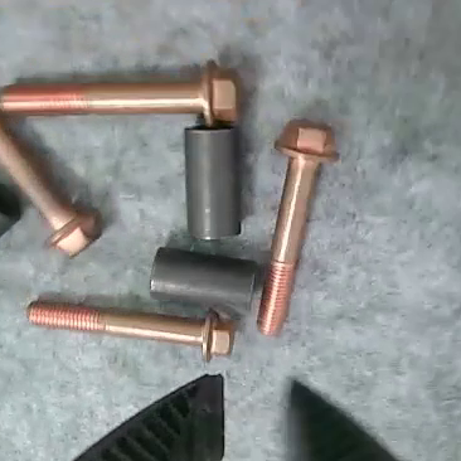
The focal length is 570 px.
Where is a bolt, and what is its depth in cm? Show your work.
Position in the image: (131, 324)
Endpoints: (29, 322), (232, 338)
Size in the image = sqrt((232 - 29)^2 + (338 - 322)^2) = 204 px
True size ≈ 7.3 cm
Depth = focal length * true size / size in the image = 570 * 7.3 / 204 = 20.4 cm
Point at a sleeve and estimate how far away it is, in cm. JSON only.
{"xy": [203, 278], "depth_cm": 18.8}
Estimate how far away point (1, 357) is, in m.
0.217
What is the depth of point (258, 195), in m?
0.192
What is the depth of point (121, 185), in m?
0.192
